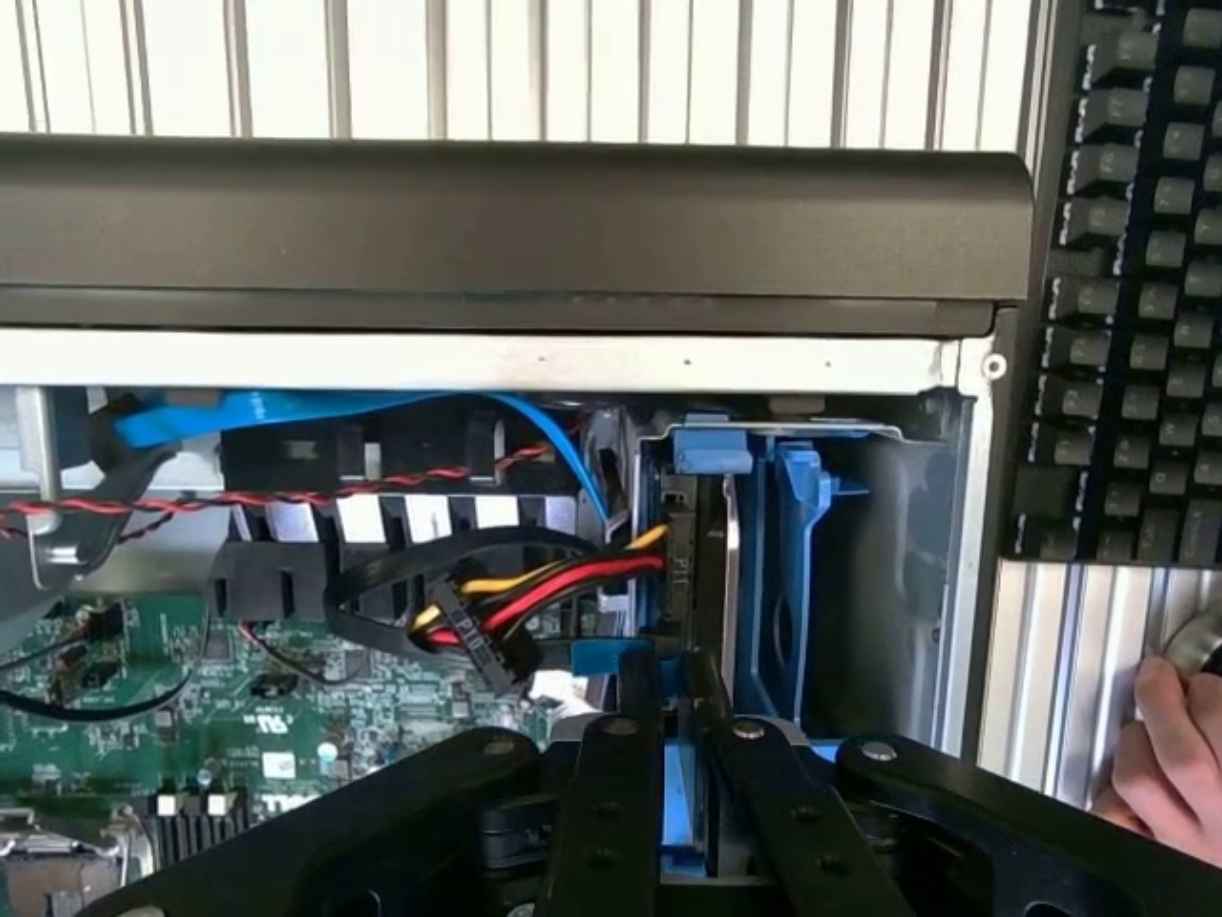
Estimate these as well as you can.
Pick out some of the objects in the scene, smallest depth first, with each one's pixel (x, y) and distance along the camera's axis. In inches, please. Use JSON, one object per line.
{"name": "black keyboard", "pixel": [1121, 461], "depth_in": 11.4}
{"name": "green circuit board", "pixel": [298, 746], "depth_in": 12.7}

